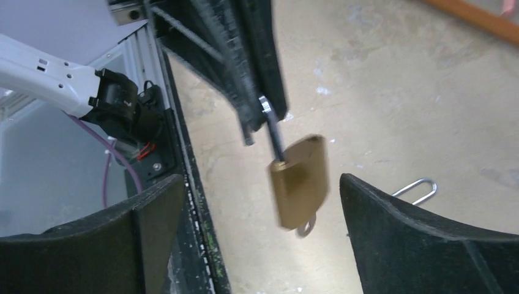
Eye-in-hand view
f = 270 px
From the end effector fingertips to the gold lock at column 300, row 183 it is 0.022 m.
